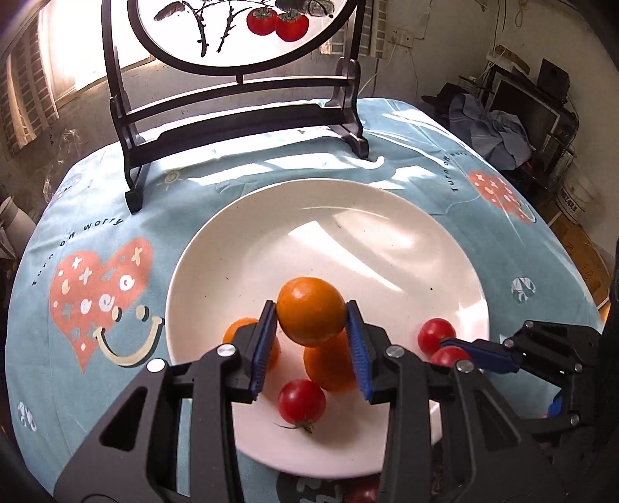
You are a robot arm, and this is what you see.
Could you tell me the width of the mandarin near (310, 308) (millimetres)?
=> 32
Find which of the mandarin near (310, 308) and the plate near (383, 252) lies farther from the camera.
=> plate
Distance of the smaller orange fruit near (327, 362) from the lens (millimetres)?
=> 124
